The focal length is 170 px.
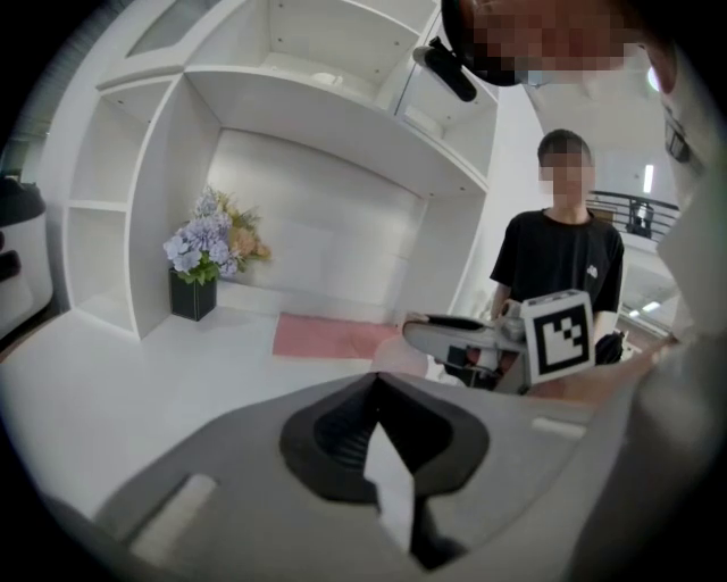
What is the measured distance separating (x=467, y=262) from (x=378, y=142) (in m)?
0.375

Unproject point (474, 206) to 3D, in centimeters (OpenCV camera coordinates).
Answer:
(30.1, -23.2, 40.9)

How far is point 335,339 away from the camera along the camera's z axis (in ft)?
1.560

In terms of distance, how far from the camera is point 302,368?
0.341 meters

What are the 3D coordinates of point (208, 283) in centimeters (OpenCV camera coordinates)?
(-42.7, -1.3, 36.5)

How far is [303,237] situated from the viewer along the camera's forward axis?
1.632ft

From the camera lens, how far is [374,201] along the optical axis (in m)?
0.535

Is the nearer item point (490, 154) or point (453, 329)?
point (453, 329)

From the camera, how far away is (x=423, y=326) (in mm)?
186

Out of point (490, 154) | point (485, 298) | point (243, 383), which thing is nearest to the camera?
point (243, 383)

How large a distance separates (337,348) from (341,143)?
0.541 meters

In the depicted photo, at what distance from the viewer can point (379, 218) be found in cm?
56.2

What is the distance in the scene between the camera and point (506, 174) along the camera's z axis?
71.2cm

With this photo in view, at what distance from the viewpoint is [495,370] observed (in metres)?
0.137

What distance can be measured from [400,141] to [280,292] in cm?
51.8

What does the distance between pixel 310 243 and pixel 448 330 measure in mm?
468

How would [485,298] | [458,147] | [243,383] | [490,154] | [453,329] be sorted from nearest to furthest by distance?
[453,329]
[243,383]
[490,154]
[458,147]
[485,298]

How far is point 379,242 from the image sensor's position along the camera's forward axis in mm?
591

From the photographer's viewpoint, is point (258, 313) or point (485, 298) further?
point (485, 298)

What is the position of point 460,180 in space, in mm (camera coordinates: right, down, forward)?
(243, -283, 370)

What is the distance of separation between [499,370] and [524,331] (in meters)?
0.046

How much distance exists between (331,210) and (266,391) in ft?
1.635

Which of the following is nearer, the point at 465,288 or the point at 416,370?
the point at 416,370
